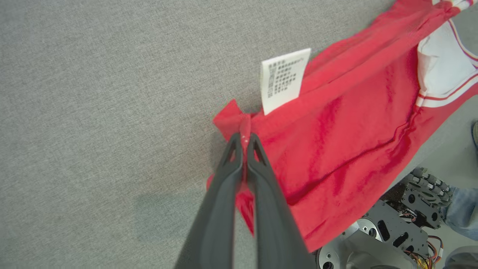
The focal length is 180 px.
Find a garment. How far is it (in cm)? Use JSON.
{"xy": [344, 135], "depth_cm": 21.4}
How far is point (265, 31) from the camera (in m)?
0.202
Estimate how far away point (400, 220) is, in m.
0.481
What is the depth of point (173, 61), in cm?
18.3
